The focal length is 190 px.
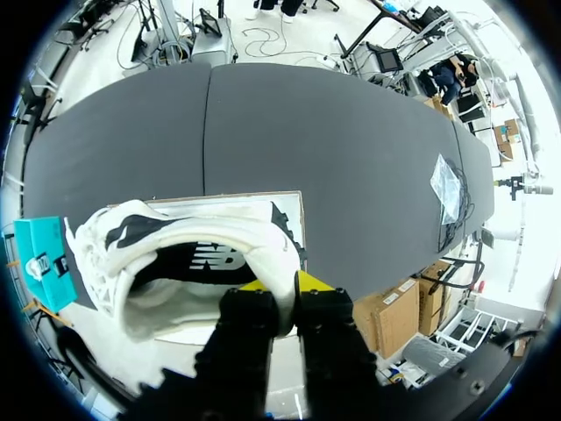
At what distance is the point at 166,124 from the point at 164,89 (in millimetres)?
117

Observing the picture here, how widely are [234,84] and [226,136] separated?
0.490 ft

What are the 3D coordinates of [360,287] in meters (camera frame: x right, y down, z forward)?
(0.223, 0.234, 0.470)

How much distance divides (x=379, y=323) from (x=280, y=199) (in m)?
1.34

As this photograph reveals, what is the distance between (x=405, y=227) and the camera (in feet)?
1.68

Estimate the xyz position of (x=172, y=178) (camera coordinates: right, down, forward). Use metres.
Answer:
(-0.248, -0.063, 0.354)

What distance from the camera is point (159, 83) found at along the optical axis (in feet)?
1.08

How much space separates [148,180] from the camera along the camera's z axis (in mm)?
339

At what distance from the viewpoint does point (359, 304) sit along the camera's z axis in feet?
4.14

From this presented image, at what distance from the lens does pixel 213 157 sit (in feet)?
1.23

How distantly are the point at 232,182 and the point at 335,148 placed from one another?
266mm

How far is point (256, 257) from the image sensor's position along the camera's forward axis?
10.0 cm

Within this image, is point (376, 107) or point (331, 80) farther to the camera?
point (376, 107)

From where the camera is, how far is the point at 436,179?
0.56 meters

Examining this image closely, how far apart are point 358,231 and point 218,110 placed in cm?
46.7

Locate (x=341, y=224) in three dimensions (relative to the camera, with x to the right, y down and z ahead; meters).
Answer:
(0.144, 0.043, 0.449)

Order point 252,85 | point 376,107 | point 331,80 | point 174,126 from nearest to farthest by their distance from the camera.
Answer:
point 174,126 < point 252,85 < point 331,80 < point 376,107

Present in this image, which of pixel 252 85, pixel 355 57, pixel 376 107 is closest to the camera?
pixel 252 85

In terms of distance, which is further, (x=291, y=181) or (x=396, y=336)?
(x=396, y=336)

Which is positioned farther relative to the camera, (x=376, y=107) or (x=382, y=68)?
(x=382, y=68)

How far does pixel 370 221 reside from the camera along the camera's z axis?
472 millimetres

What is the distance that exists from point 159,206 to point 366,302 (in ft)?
4.95

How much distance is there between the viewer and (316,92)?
43.2 cm
